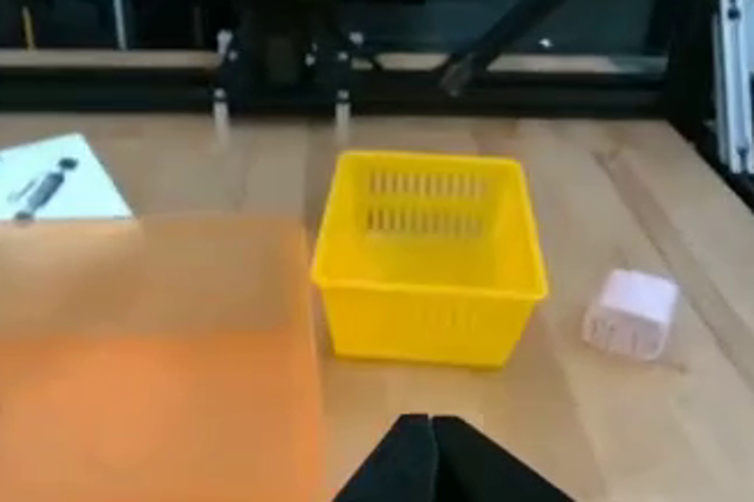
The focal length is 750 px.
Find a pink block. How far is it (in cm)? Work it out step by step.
Location: (630, 313)
Edges: (593, 304), (672, 324)
Apparent size = sqrt((672 - 593)^2 + (324 - 304)^2) = 81 px
Real size: about 4.1 cm
Depth = focal length * real size / apparent size = 750 * 4.1 / 81 = 38.0 cm
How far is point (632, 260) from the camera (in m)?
0.49
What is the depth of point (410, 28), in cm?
97.6
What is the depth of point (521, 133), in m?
0.66
